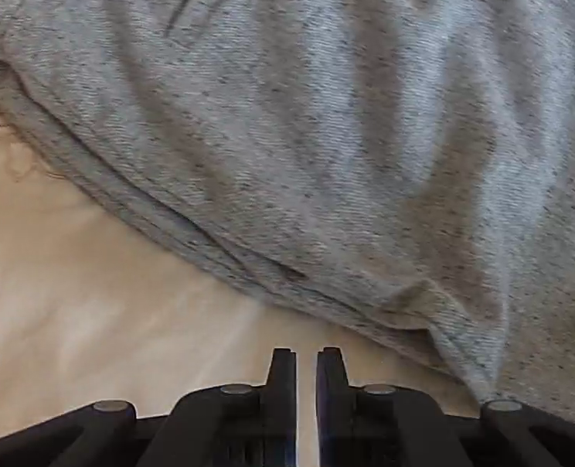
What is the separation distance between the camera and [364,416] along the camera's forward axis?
3.98 inches

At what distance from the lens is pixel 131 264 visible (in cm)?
19.6

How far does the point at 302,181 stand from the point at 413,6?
0.082 metres

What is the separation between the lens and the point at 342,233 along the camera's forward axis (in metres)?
0.190

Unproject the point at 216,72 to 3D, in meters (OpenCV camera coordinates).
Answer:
(-0.026, -0.058, 0.200)

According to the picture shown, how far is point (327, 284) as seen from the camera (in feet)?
0.592

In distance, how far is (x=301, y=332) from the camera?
0.195m

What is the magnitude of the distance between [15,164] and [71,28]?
56mm

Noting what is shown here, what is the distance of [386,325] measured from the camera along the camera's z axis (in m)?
0.181

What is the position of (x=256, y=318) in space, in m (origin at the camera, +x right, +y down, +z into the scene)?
(-0.011, 0.029, 0.194)

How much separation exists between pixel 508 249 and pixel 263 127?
0.100m

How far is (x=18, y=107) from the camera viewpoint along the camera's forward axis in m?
0.198

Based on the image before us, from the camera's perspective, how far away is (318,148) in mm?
196

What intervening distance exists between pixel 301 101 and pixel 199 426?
0.135 meters

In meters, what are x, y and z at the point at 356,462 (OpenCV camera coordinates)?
(0.012, 0.042, 0.098)

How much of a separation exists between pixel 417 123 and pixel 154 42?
0.100 meters

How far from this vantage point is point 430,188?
199 millimetres

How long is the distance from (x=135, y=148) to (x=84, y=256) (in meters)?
0.043
